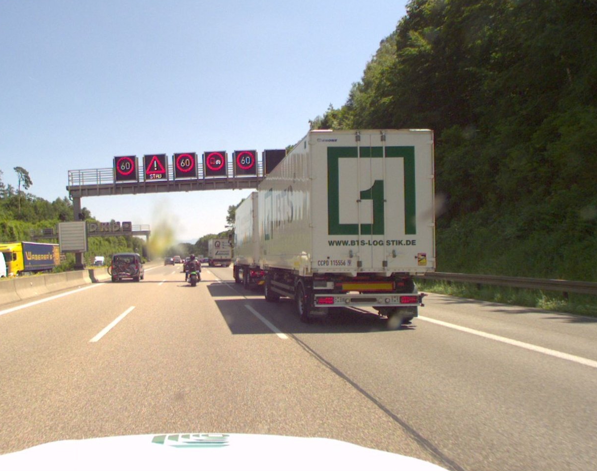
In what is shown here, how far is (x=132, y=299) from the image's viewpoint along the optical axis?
1658 cm

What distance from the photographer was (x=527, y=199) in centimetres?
2818

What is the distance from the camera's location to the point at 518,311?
1396cm

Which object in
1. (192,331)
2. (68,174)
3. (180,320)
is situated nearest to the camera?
(192,331)

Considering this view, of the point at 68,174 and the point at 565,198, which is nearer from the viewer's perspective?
the point at 565,198

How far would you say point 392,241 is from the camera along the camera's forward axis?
9.83 metres

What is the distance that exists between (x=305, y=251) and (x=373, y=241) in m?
1.47

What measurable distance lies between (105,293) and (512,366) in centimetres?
1629

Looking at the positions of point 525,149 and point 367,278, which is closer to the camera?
point 367,278

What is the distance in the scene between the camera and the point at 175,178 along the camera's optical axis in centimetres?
2923

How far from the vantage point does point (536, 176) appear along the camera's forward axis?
28.3 m

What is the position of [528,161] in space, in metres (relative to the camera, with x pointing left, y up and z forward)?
(-10.56, 3.51, 26.83)

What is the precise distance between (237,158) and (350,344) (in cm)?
2341

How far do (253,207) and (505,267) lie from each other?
1080cm

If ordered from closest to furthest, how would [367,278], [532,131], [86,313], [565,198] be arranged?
[367,278] < [86,313] < [565,198] < [532,131]

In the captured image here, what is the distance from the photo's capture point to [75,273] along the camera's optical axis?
23895mm

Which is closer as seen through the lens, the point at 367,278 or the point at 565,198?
the point at 367,278

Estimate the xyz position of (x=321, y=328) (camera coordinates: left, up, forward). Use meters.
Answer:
(-0.34, -1.90, 10.23)

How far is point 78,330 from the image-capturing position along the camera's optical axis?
934cm

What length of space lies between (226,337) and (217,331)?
56 centimetres

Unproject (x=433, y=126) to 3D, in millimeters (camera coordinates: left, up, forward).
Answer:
(-2379, 2041, 10130)

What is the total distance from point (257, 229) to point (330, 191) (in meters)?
8.93

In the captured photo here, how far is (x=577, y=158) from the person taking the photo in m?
25.1
